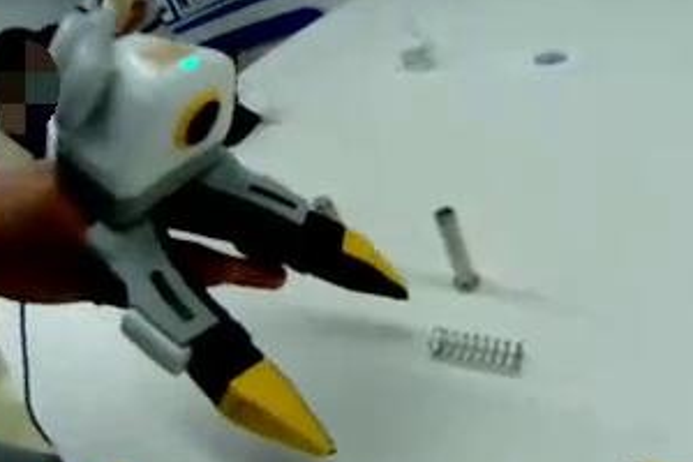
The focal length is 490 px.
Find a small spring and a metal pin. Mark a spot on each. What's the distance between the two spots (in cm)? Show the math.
Small spring: at (463, 347), depth ≈ 25.8 cm
Metal pin: at (449, 225), depth ≈ 26.3 cm
Offset in the image plane ≈ 6.7 cm
Depth offset = 26.3 - 25.8 = 0.5 cm
Total distance = √(offset in the image plane² + depth offset²) = √(6.7² + 0.5²) = 6.7 cm
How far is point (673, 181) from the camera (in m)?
0.29
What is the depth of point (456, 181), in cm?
38.3
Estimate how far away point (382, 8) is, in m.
0.98
